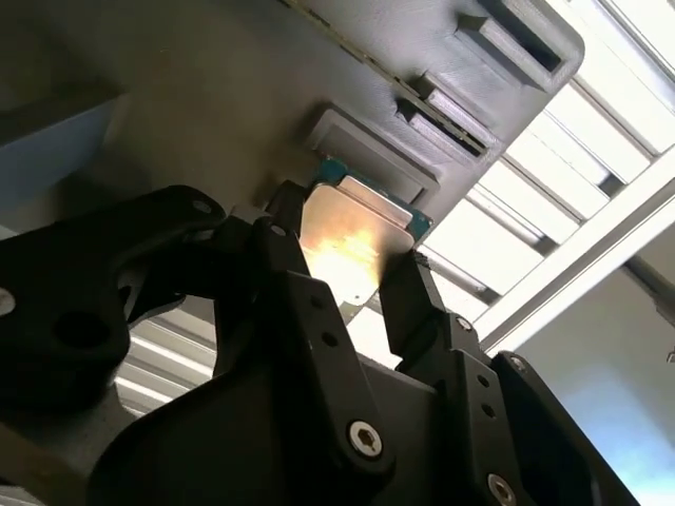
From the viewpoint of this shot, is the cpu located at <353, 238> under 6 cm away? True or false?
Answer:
false
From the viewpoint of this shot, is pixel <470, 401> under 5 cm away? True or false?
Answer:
false
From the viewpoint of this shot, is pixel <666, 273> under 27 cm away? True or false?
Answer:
false
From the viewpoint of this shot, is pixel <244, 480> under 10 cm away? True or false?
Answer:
true
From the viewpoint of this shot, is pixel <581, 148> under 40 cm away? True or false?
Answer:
true
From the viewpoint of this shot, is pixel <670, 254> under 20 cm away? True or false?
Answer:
false
